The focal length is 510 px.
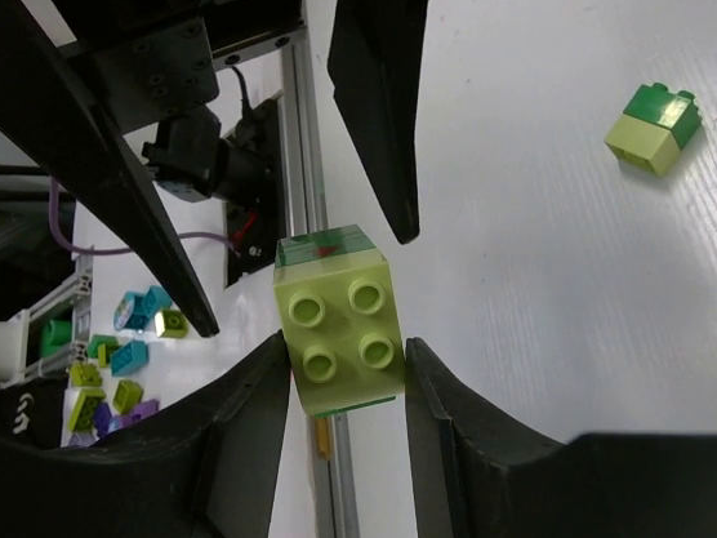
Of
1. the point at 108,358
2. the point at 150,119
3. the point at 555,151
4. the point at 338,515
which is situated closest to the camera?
the point at 150,119

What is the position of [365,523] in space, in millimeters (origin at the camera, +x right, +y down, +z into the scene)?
(6, 207, 405)

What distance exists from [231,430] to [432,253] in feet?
1.12

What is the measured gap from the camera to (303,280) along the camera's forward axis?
133 millimetres

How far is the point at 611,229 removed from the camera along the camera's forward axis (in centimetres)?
32.2

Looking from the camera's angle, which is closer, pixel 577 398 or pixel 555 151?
pixel 577 398

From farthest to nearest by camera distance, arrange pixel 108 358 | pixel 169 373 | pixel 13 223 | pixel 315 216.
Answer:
pixel 13 223 → pixel 108 358 → pixel 169 373 → pixel 315 216

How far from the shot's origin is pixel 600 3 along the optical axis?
1.165ft

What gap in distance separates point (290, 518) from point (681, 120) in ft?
1.41

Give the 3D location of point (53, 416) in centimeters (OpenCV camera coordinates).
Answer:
(-54.3, 26.2, 89.6)

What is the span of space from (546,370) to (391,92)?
0.803 feet

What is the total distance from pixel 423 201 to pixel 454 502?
37.9 centimetres

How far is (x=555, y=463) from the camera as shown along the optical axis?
3.8cm

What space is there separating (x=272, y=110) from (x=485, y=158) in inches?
11.37

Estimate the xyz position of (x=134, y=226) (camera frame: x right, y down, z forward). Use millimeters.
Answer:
(-62, -12, 141)

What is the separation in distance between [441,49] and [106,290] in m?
0.65

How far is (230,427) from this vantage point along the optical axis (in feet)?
0.27

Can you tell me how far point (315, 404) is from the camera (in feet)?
0.46

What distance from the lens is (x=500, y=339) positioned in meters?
0.36

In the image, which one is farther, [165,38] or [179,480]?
[165,38]

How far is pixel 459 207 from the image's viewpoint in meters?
0.40

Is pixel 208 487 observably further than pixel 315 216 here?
No

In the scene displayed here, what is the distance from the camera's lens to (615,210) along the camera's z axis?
32.2 cm
